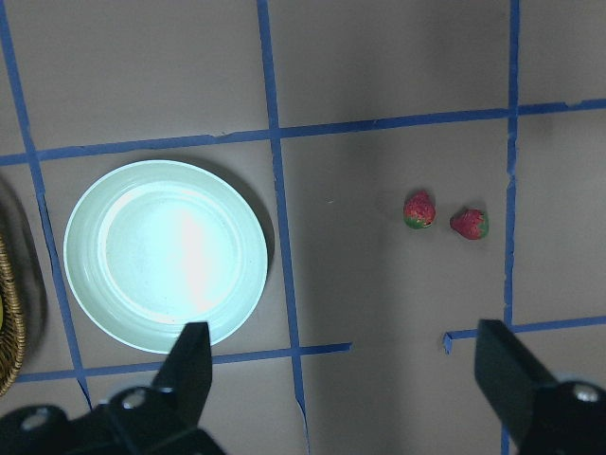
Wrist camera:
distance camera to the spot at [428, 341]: 19.3 in
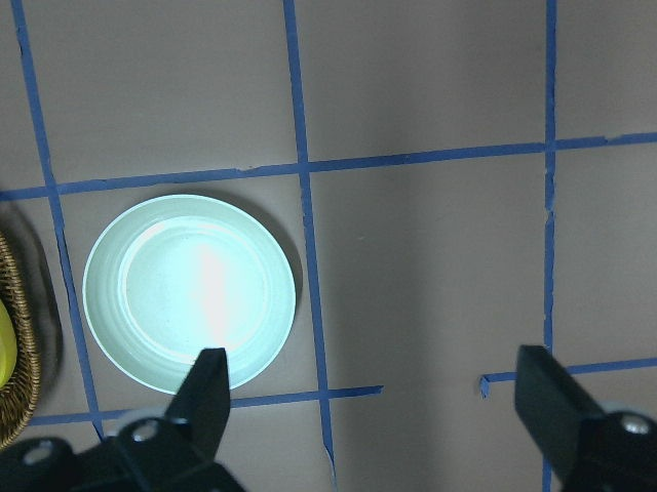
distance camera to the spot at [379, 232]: 18.4 in
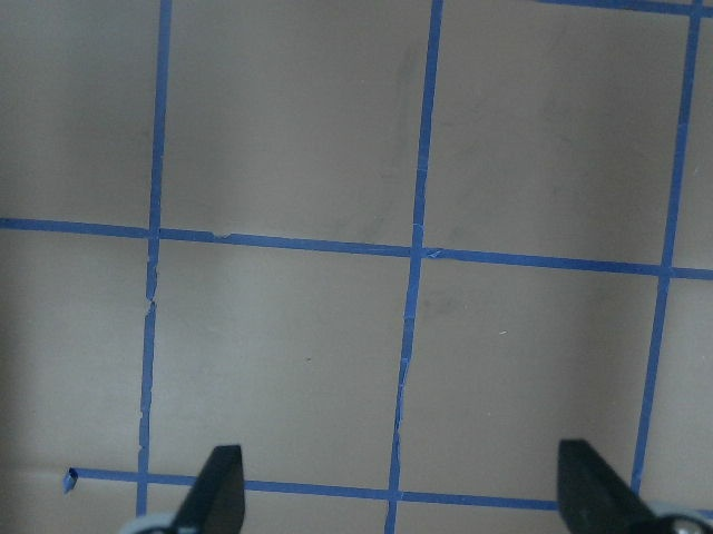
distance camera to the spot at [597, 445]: 19.7 in
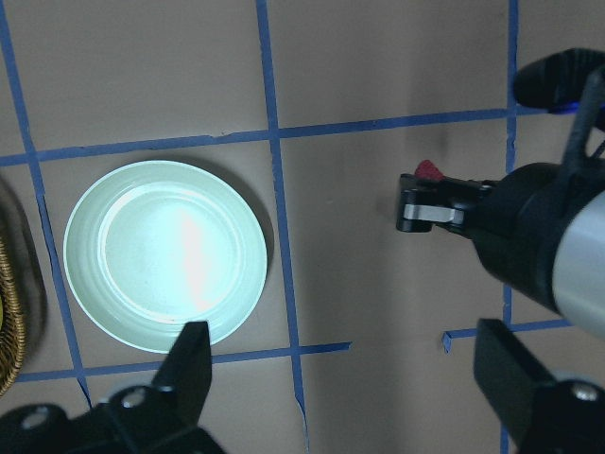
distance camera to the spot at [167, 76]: 16.4 in
